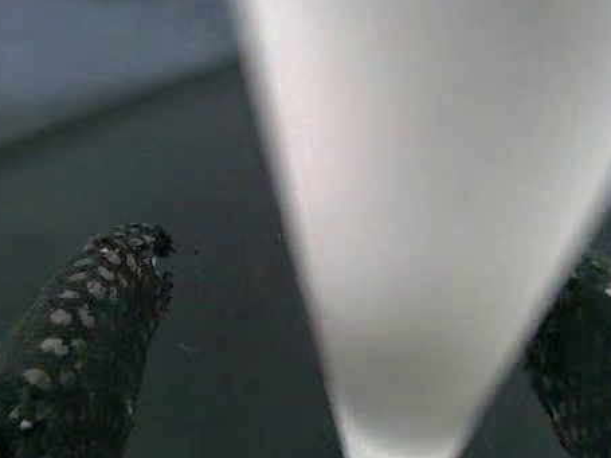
Of the point at 54,126 and the point at 459,316, which sits deeper in the scene? Answer: Probably the point at 54,126.
In terms of distance to the camera, which is greater: the point at 516,292 or the point at 94,97? Answer: The point at 94,97.
What depth does the camera see the point at 116,438 at in metres? Answer: Estimated at 0.07 meters.
Give an estimate of the distance between the point at 516,292 and the point at 54,126. Report lengths in metres. Answer: It's about 0.19 meters.
What's the range from the camera to the point at 566,341 in metres? Answer: Maybe 0.08 meters.
At what distance from the camera does the point at 364,361 appear in metres? Answer: Somewhere near 0.08 meters.
